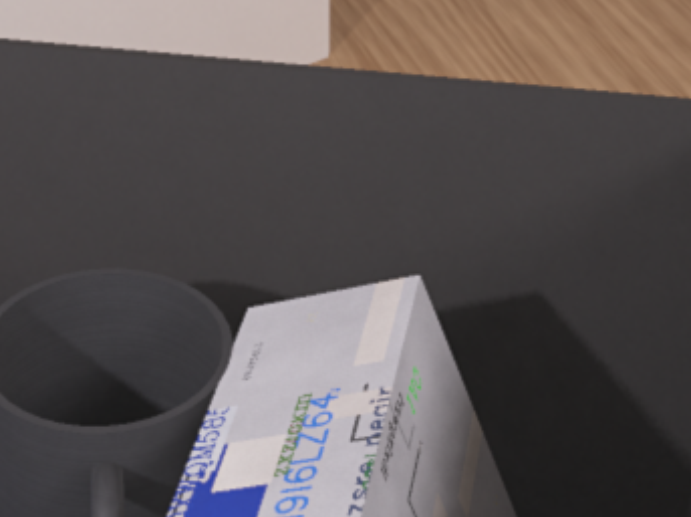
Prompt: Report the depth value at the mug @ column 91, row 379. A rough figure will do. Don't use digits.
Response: fifty-six centimetres

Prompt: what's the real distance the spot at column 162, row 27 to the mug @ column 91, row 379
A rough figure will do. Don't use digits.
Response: thirty-nine centimetres

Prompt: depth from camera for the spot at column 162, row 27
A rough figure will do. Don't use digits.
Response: ninety-one centimetres

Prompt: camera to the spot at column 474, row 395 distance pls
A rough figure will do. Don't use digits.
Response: sixty-one centimetres

